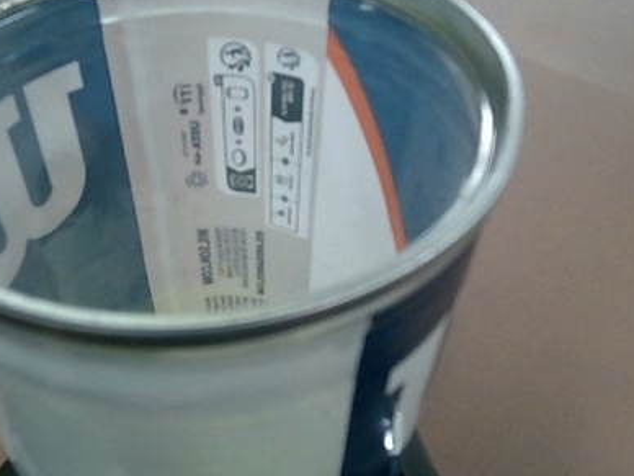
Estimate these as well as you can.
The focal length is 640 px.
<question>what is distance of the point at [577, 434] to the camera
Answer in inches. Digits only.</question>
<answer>11</answer>
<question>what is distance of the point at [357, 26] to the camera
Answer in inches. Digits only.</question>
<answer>6</answer>
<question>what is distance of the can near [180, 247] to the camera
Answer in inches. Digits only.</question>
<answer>7</answer>
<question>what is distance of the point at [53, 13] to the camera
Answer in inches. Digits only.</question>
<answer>5</answer>
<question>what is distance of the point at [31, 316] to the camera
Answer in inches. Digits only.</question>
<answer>3</answer>
